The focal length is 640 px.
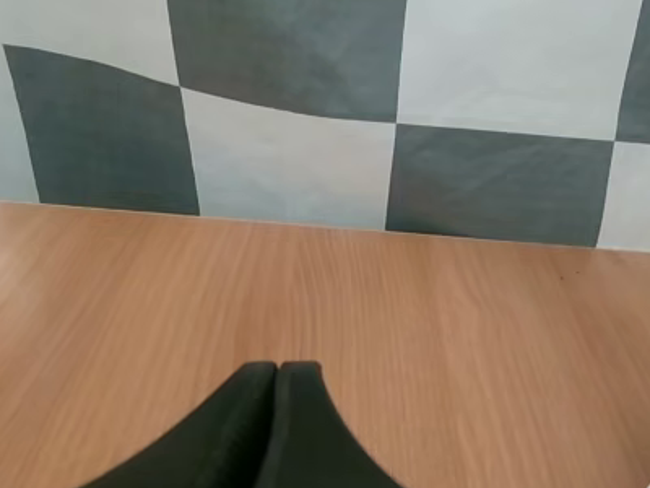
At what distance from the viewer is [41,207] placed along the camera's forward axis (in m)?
0.466

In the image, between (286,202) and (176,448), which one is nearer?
(176,448)

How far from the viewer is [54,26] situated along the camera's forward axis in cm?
44.5

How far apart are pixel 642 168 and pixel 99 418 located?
38.4 centimetres

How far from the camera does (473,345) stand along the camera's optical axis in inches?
13.77

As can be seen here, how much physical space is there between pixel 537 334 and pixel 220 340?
18.1cm

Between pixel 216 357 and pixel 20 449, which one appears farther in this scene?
pixel 216 357

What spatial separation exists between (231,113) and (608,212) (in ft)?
0.913

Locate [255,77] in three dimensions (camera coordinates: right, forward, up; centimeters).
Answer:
(-4.6, 43.4, 11.2)

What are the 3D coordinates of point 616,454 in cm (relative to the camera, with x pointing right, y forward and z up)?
(13.6, 28.3, -9.8)

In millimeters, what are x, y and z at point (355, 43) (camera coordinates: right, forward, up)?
(20, 420, 132)

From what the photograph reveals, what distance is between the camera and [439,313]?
1.232 feet

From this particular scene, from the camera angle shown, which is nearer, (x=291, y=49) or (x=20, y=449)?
(x=20, y=449)

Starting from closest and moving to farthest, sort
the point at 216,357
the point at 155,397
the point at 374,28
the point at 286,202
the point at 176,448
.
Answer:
the point at 176,448, the point at 155,397, the point at 216,357, the point at 374,28, the point at 286,202

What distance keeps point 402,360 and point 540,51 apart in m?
0.232

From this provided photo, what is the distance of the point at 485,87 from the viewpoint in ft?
1.398

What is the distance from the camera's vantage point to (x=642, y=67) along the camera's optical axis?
419mm

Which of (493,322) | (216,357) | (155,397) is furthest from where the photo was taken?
(493,322)

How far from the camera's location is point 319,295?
386 millimetres

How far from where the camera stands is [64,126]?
483mm

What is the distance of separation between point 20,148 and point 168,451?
0.478 metres

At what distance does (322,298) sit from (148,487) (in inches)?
12.21

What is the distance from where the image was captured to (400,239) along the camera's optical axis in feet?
1.474
